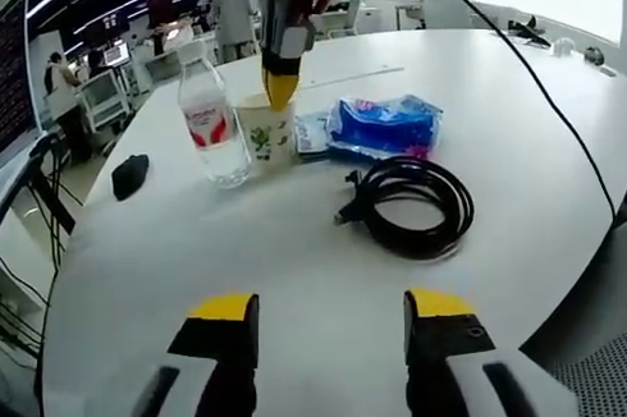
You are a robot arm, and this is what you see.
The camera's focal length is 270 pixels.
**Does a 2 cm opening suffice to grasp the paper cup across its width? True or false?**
false

